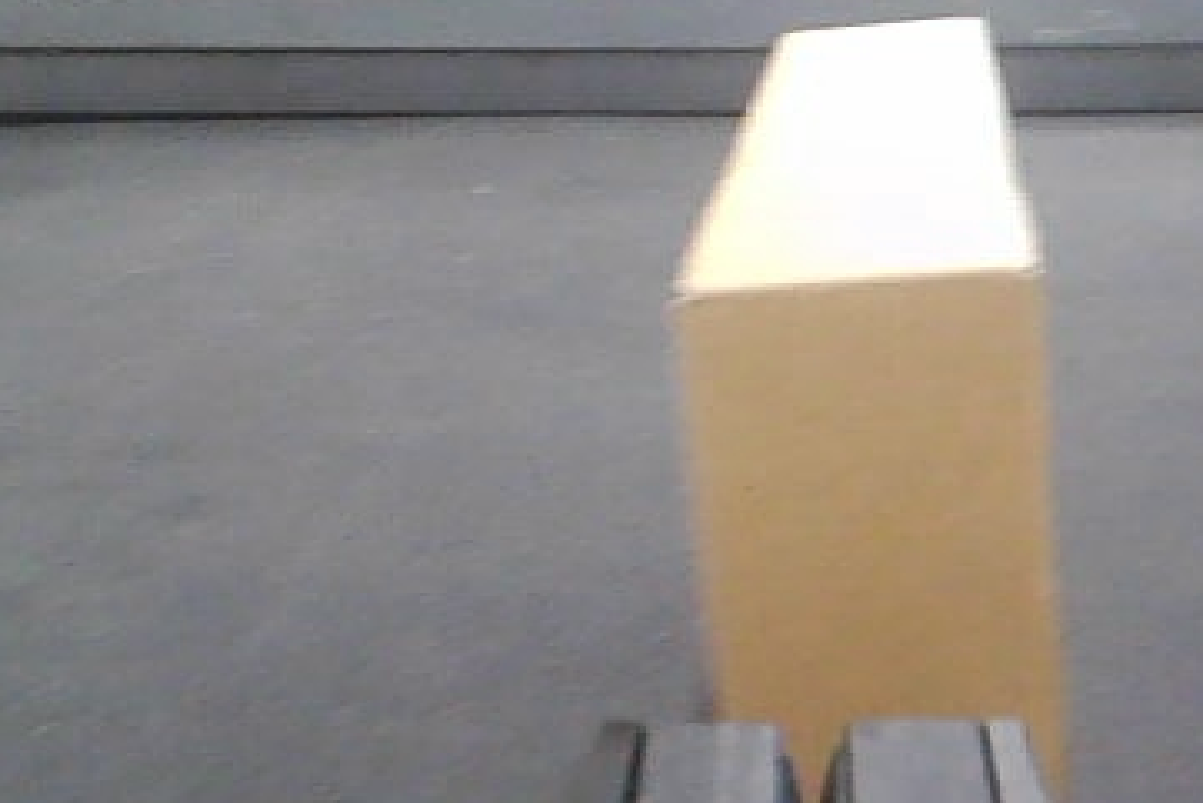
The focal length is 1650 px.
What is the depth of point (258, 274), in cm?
75.7
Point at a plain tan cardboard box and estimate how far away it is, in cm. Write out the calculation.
Location: (861, 281)
Edge pixels: (687, 430), (1049, 396)
Span in pixels = √((1049 - 687)² + (430 - 396)²) = 364 px
True span ≈ 5.8 cm
Distance from the camera = focal length × true span / span in pixels = 1650 × 5.8 / 364 = 26.3 cm
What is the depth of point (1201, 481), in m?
0.53
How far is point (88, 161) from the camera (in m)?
0.97
